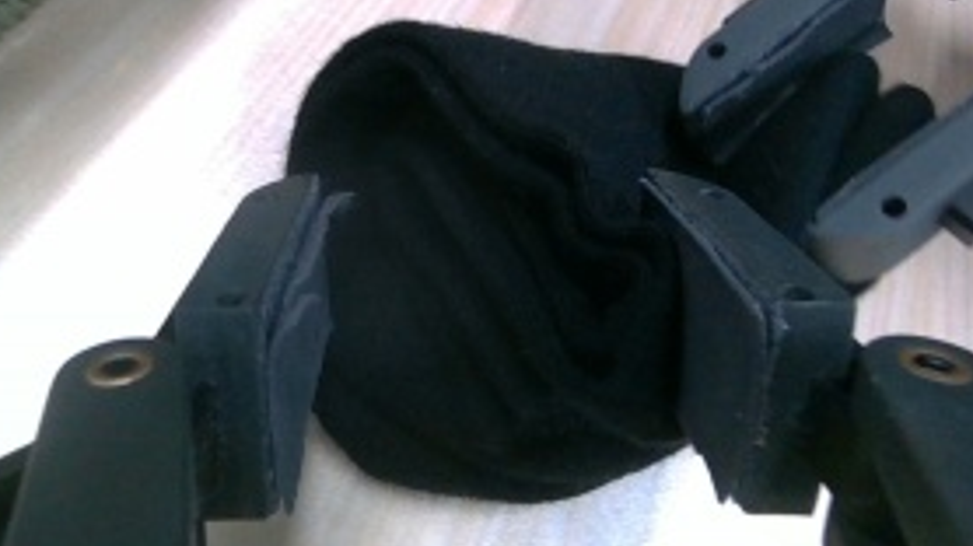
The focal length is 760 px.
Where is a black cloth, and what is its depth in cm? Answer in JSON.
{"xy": [498, 386], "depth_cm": 9.4}
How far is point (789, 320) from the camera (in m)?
0.07
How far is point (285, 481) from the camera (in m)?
0.07
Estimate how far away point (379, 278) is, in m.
0.10
